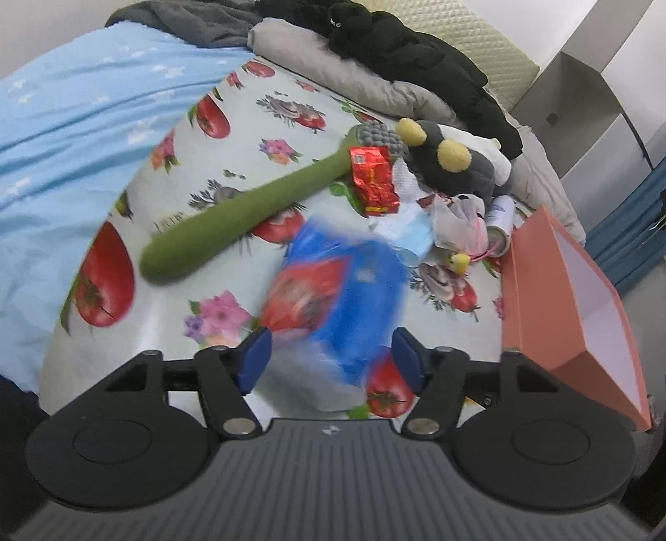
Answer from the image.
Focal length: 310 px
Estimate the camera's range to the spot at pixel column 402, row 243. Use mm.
roughly 350 mm

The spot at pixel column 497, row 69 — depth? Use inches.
roughly 61.1 in

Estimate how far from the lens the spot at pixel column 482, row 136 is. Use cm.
roughly 64.4 cm

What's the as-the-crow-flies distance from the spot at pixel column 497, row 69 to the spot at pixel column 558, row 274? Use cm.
roughly 193.7 cm

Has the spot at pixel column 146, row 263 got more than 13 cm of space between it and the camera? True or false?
true

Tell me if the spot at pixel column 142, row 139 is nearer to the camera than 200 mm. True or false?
false

